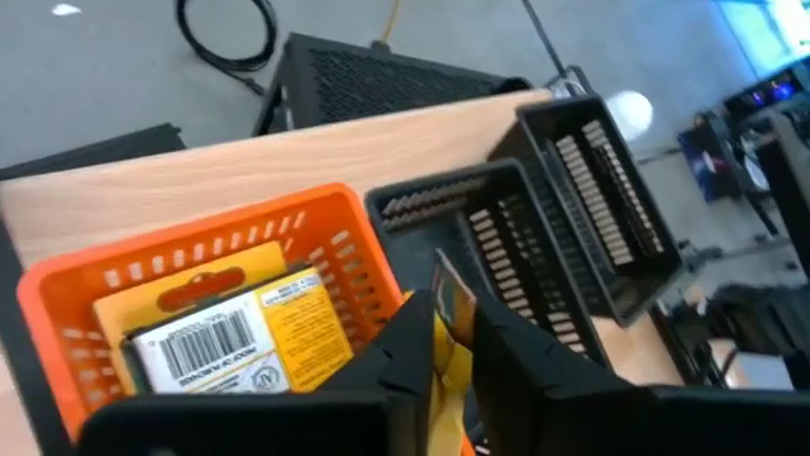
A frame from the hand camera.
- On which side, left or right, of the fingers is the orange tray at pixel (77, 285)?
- Left
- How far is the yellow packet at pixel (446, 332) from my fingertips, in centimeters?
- Approximately 1 cm
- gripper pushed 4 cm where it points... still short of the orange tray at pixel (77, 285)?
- Nope
